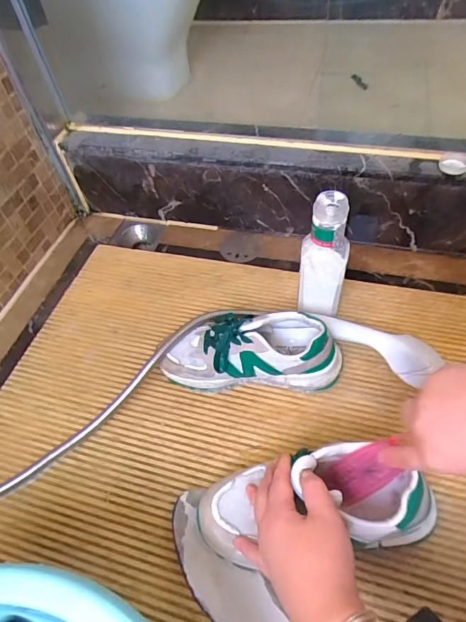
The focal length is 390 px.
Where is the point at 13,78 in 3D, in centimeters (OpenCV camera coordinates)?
(-32.6, -34.5, 58.7)

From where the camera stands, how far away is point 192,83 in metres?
1.081

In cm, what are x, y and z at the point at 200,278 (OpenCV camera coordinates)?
(-5.4, -5.4, 66.2)

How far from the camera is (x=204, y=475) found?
1.553 feet

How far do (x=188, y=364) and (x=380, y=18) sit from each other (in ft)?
4.264

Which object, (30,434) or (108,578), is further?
(30,434)

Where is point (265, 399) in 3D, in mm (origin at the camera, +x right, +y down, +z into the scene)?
(44, 119, 530)

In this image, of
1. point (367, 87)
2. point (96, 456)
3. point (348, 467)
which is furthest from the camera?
point (367, 87)

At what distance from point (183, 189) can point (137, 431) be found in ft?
1.373

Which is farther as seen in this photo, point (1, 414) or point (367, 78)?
point (367, 78)

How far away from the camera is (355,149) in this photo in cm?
62.2

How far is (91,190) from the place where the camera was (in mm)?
752

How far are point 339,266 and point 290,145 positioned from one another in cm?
25.1

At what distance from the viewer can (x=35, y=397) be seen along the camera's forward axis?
1.801ft

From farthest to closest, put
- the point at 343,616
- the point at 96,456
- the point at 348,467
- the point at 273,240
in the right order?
1. the point at 273,240
2. the point at 96,456
3. the point at 348,467
4. the point at 343,616

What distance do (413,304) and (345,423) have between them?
0.227 m

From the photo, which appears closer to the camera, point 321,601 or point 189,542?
point 321,601

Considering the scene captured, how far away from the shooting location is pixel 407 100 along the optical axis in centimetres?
108.0

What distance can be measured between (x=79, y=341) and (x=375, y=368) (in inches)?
17.15

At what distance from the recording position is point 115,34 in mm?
997

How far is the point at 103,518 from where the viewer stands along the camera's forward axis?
1.483ft

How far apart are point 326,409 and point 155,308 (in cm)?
30.4

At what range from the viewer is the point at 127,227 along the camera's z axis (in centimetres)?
77.6
